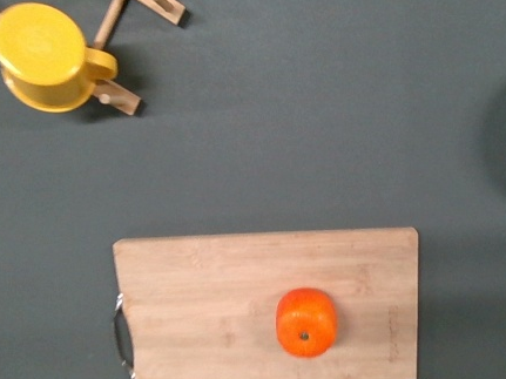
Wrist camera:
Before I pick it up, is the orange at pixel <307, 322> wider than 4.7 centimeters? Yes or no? yes
